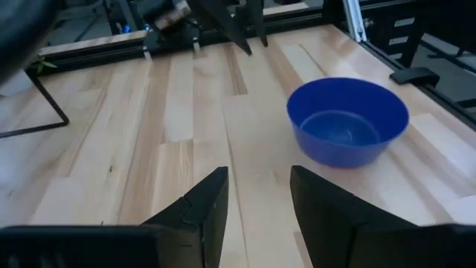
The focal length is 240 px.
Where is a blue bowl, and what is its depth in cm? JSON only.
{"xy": [349, 116], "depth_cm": 29.7}
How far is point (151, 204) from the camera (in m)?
0.255
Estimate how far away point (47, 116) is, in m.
0.407
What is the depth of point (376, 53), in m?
0.438
